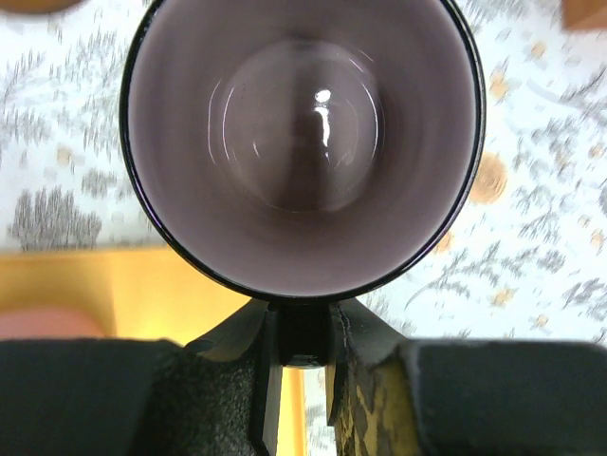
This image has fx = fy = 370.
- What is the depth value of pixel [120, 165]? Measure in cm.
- Approximately 24.8 centimetres
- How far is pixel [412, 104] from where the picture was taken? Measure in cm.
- Approximately 10.6 centimetres
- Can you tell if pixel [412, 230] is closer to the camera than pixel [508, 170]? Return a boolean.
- True
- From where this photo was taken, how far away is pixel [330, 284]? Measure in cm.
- Approximately 9.6 centimetres
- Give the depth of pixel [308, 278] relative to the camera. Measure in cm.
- Approximately 9.8 centimetres
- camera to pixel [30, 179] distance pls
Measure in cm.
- Approximately 24.3 centimetres
